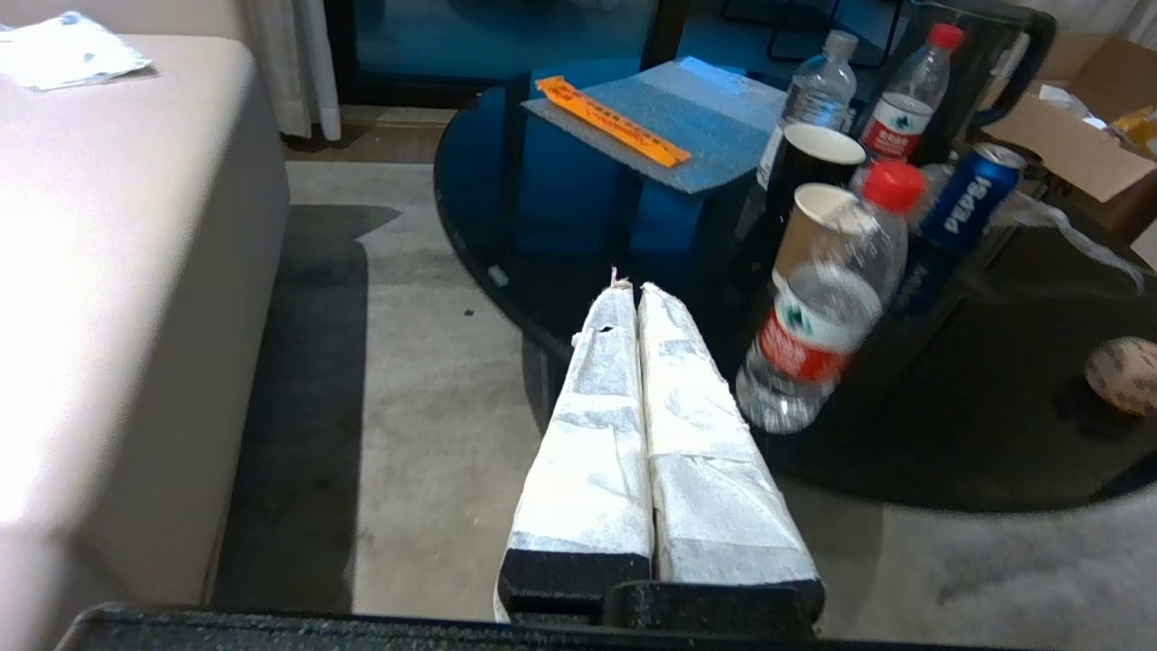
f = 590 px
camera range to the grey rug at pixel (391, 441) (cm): 91.7
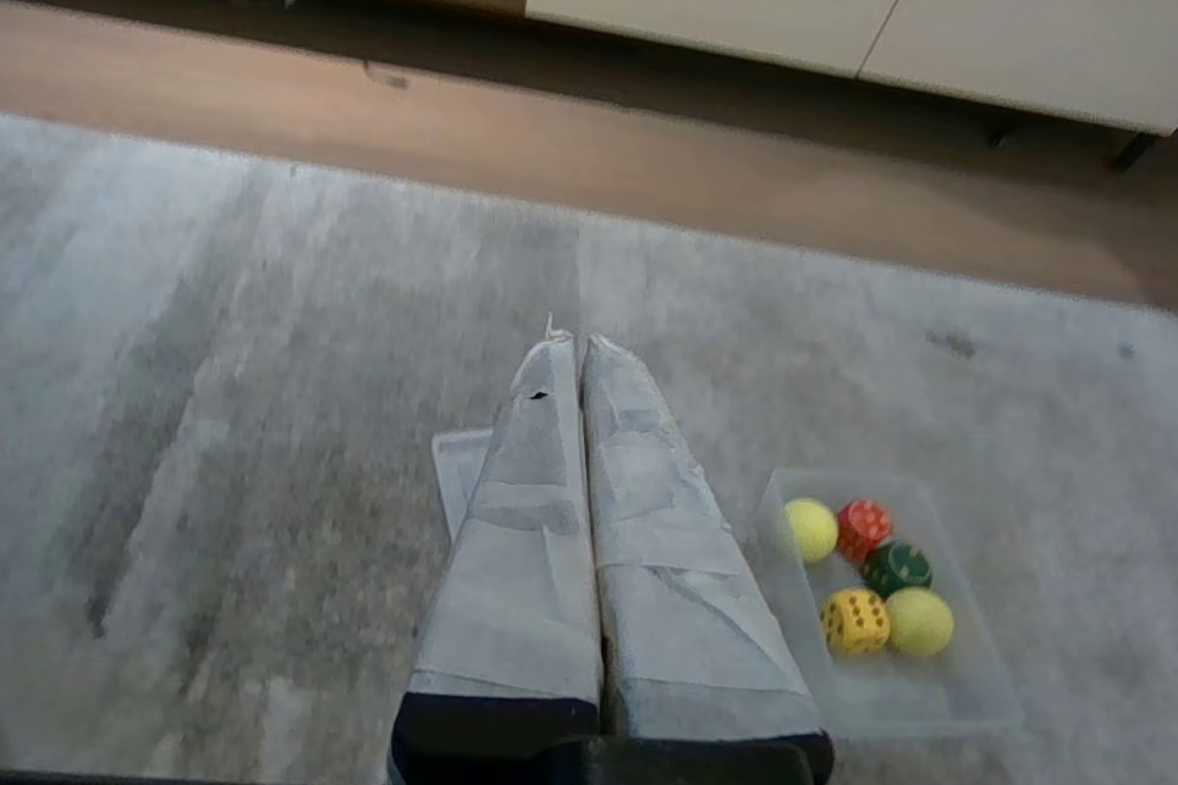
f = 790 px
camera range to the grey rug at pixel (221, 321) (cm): 95.5
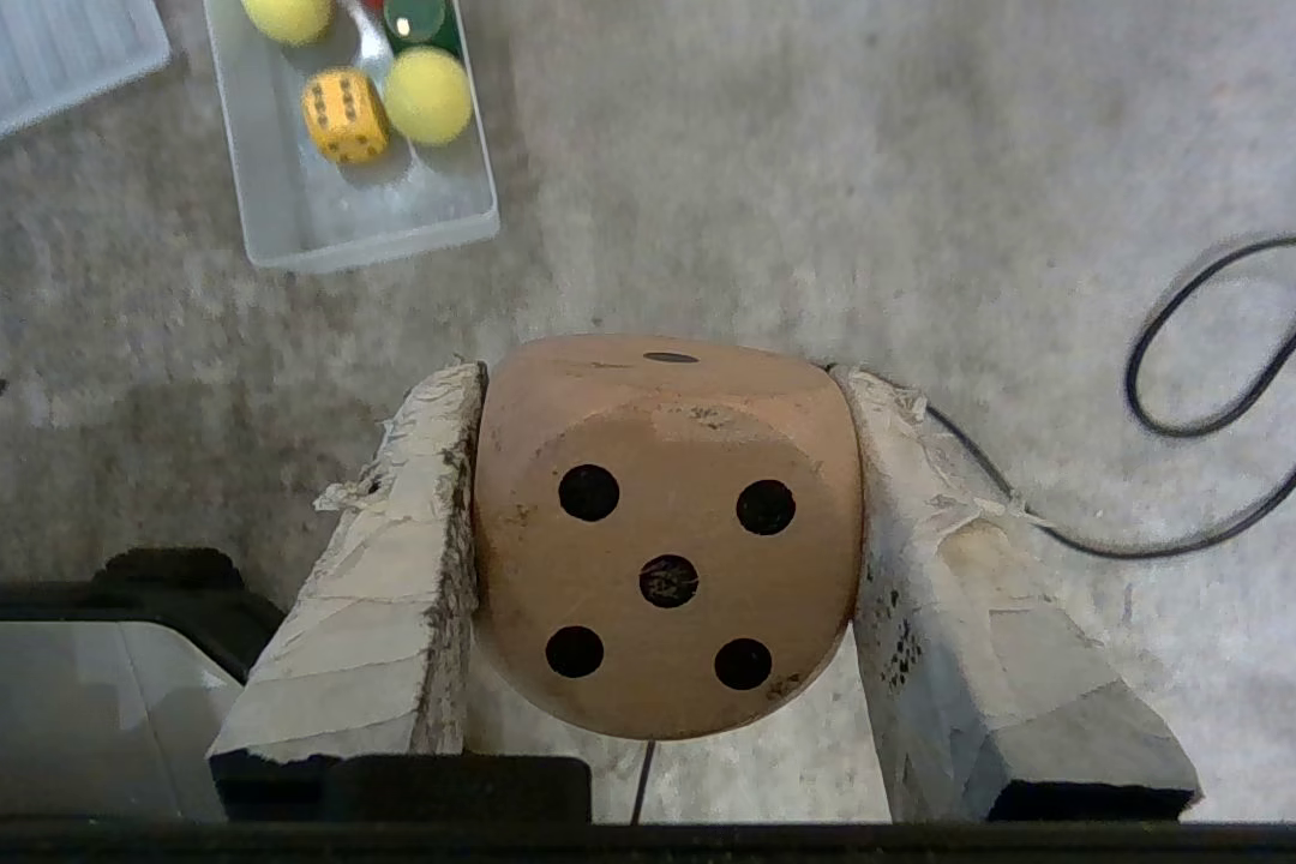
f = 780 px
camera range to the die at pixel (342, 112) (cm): 55.5
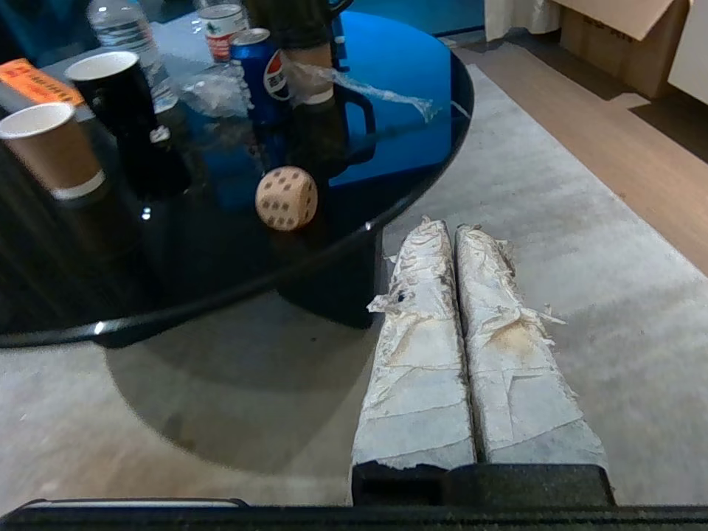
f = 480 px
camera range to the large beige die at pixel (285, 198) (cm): 49.6
